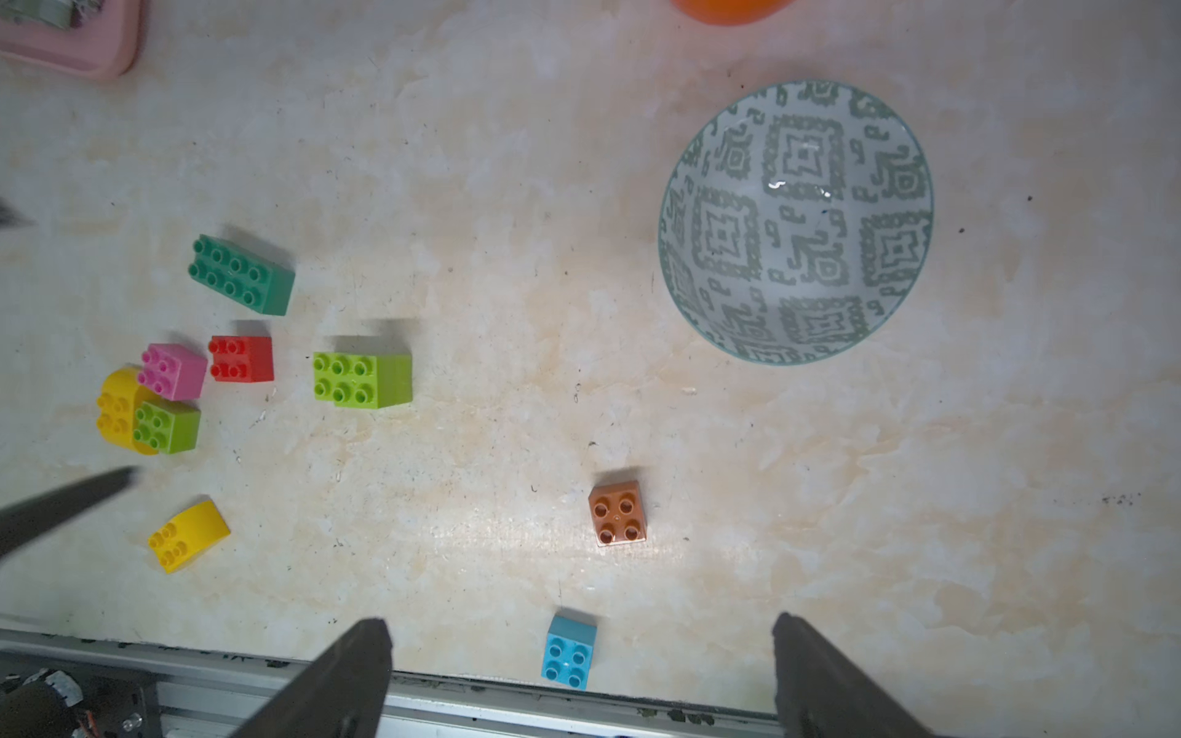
please estimate depth for the yellow lego brick seen at 198,526
I need it in centimeters.
=> 33.2
please estimate depth for the blue brick seen at 572,636
I need it in centimeters.
=> 27.7
please estimate depth for the patterned bowl seen at 797,211
I need it in centimeters.
=> 21.7
Ignore everything else; how wide is the blue brick seen at 572,636 (centimeters)?
=> 3.1
Estimate how far the blue brick seen at 572,636 lies from the yellow lego brick seen at 198,526 in the physical scene. I need it in centimeters.
=> 31.1
